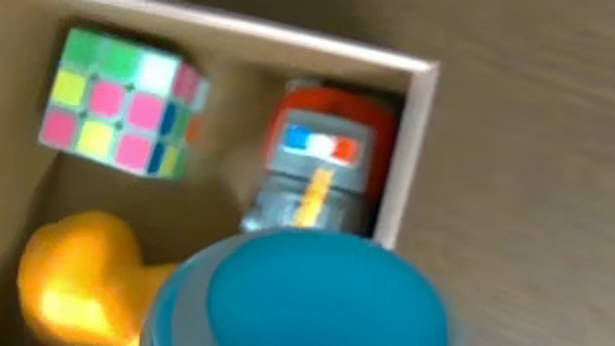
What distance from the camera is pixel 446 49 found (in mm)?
343

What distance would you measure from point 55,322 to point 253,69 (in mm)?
160

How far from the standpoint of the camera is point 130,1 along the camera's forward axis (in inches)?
10.27

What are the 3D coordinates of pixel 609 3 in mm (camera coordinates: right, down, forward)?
(150, -85, 335)

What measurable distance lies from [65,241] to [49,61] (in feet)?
0.30

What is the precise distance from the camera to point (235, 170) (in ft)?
1.15

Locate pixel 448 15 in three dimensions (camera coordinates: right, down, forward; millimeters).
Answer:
(72, -81, 344)

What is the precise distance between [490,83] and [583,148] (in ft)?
0.18

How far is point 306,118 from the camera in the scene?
0.908ft

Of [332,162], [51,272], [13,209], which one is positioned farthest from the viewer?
[13,209]

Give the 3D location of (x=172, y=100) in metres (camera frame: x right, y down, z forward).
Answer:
(-0.064, -0.034, 0.308)

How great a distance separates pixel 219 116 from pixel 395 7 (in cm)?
10.9

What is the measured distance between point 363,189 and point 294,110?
45 mm

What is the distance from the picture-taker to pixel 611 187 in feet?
1.09

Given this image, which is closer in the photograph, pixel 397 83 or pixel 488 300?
pixel 397 83

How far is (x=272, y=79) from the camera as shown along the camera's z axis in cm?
34.9

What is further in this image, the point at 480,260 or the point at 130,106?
the point at 480,260

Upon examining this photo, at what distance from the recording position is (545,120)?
1.104 feet

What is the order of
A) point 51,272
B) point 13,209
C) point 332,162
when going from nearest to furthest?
point 332,162 < point 51,272 < point 13,209

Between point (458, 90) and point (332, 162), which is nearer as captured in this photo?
point (332, 162)

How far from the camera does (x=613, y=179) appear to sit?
33.1cm

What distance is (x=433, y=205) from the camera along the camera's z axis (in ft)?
1.12

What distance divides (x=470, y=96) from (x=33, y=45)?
0.22m
